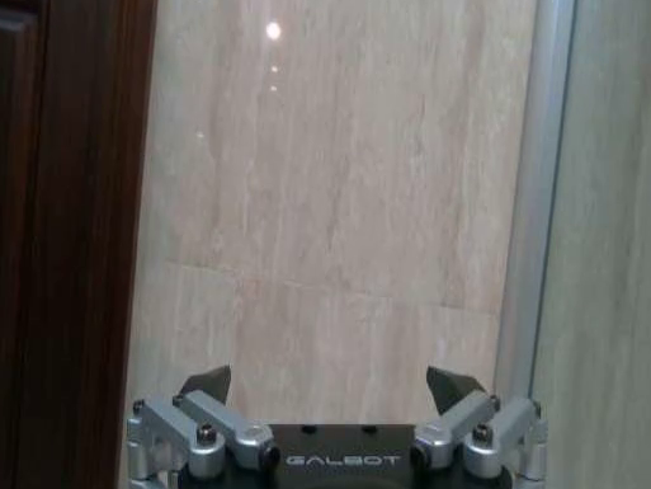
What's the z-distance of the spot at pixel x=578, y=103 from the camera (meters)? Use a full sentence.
The distance from the camera to the spot at pixel x=578, y=103 is 0.495 meters.
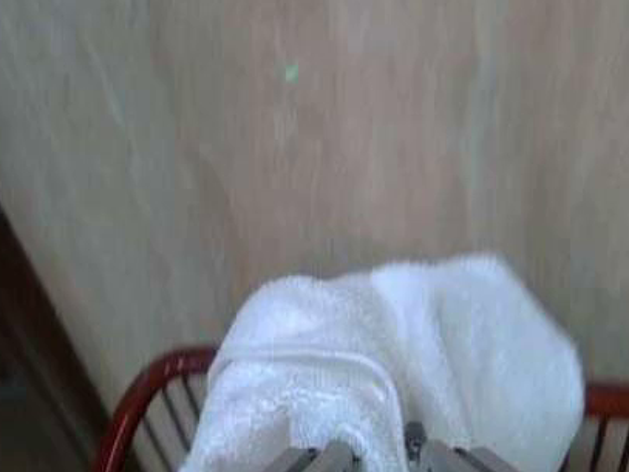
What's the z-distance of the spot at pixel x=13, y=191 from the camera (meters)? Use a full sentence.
The distance from the camera to the spot at pixel x=13, y=191 is 0.295 meters.
